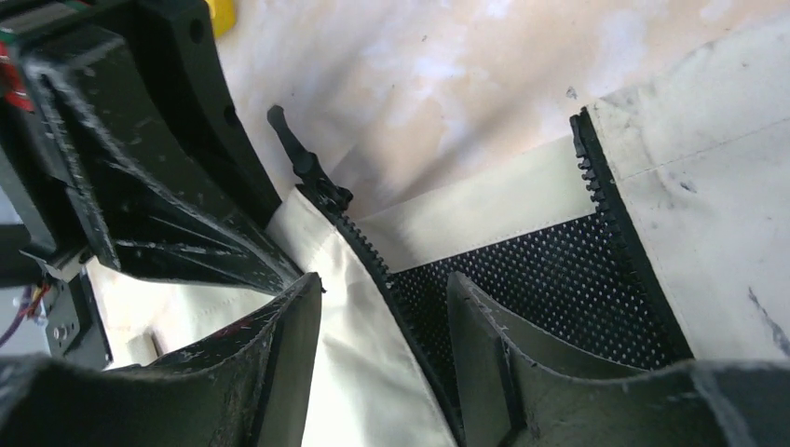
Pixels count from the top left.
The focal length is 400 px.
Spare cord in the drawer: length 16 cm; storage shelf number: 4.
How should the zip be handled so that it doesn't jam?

Pull the tab smoothly along the line of the teeth while holding the fabric taut.

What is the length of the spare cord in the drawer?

16 cm

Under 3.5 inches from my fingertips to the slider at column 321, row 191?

yes

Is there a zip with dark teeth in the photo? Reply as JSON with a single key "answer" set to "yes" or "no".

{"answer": "yes"}

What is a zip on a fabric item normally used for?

Opening and closing it

